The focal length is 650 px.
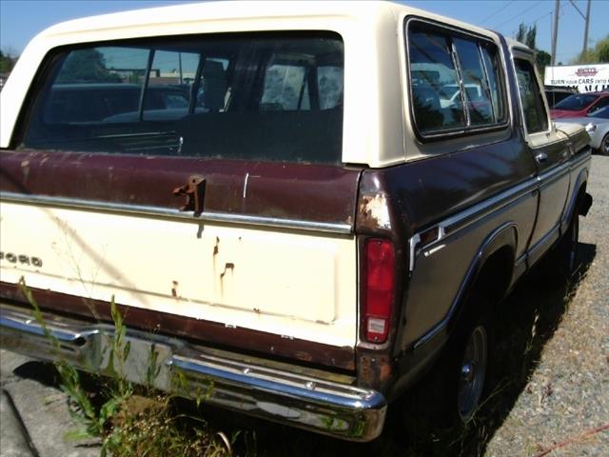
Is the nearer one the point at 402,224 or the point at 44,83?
the point at 402,224

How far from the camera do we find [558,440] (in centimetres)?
321

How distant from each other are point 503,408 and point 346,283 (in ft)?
5.67

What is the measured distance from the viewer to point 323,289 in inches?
91.1

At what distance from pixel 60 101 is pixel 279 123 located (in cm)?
124

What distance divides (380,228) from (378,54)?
68 centimetres

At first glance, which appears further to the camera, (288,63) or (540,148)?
(540,148)

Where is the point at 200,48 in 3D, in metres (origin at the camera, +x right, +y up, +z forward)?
(-0.46, 0.79, 2.85)

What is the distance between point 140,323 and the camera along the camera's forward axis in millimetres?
2760

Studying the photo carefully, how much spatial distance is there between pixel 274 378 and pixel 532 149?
2356mm

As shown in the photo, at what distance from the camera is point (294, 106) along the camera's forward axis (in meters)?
2.78

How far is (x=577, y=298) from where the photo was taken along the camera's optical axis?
5125mm

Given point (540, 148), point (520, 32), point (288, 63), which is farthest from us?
point (520, 32)

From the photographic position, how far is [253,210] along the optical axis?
237 centimetres

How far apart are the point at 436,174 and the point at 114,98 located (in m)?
1.66

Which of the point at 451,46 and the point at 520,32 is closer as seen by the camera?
the point at 451,46

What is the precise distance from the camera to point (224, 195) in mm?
2414

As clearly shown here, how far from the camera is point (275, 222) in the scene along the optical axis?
2330mm

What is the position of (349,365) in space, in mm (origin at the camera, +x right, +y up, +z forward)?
(163, -492, 2344)

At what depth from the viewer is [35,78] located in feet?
10.3

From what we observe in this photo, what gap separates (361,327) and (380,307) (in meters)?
0.11

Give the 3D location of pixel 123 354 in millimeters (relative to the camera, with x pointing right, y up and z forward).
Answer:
(-731, -509, 2625)

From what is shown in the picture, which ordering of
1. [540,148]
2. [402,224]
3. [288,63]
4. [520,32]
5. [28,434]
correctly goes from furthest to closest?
1. [520,32]
2. [540,148]
3. [28,434]
4. [288,63]
5. [402,224]
